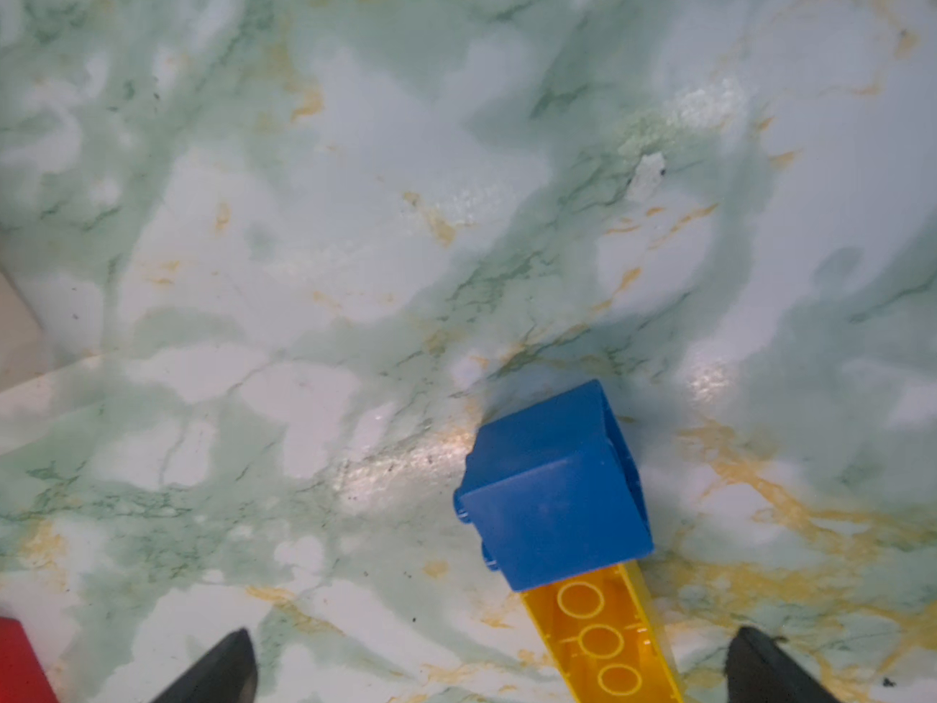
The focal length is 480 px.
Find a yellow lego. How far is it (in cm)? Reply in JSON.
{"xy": [587, 610], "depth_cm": 13.8}
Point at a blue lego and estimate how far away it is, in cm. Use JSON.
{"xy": [549, 496], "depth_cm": 11.3}
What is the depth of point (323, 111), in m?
0.12
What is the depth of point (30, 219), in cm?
14.0
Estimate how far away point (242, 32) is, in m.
0.11
